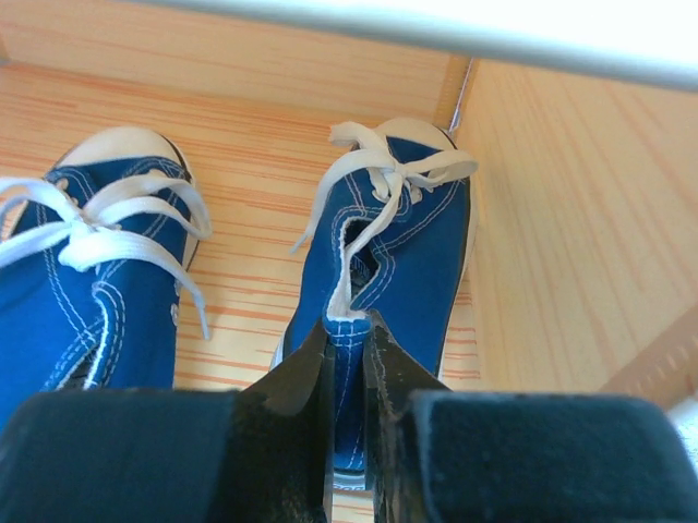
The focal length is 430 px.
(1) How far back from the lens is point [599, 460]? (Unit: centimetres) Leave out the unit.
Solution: 3
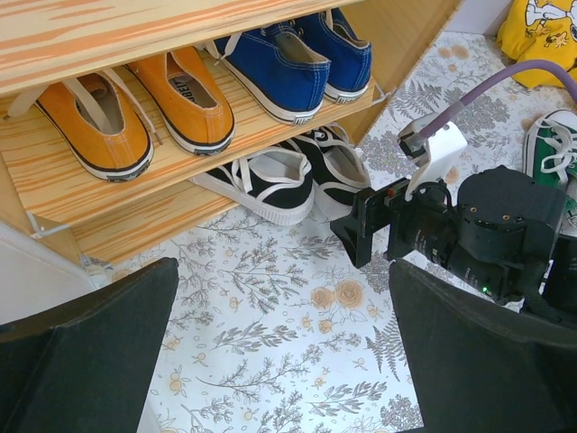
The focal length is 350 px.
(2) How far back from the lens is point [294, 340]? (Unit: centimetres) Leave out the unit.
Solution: 46
